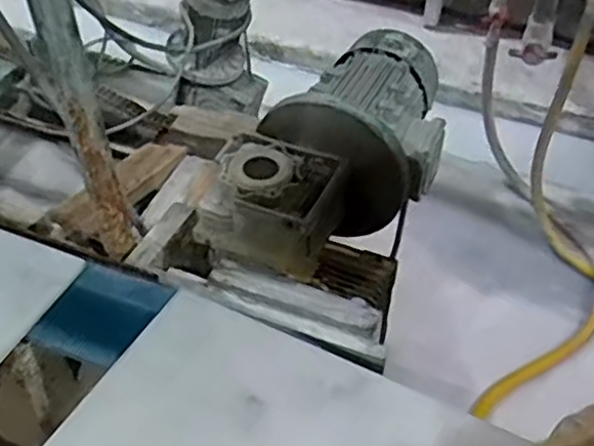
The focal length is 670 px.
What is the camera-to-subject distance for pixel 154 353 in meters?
0.65

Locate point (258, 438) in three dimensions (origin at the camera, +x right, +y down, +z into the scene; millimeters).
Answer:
(-34, 190, 593)

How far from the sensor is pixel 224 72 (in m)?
1.66

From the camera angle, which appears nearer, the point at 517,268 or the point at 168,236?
the point at 168,236

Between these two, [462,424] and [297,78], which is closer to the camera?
[462,424]

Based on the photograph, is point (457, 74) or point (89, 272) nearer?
point (89, 272)

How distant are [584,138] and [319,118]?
163.0cm

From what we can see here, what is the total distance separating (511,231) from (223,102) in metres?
0.82

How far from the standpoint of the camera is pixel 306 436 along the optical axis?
587 millimetres

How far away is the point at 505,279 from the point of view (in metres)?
1.71

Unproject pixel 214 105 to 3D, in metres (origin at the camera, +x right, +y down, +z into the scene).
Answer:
(-0.205, -0.292, 1.675)

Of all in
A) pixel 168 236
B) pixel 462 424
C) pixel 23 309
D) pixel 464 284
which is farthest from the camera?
pixel 464 284

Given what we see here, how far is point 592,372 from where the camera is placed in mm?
1482

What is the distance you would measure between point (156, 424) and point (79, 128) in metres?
0.32

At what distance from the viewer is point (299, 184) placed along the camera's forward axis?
73.8 cm

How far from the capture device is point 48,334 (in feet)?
2.23

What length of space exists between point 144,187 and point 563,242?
1.17m

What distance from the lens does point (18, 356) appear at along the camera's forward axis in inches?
26.80

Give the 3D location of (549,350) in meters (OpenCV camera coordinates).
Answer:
(0.609, 0.306, 1.625)

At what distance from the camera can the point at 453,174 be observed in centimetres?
196.1

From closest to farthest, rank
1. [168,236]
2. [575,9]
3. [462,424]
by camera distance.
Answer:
[462,424]
[168,236]
[575,9]

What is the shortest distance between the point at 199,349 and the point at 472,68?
6.010ft

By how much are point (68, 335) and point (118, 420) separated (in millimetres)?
117
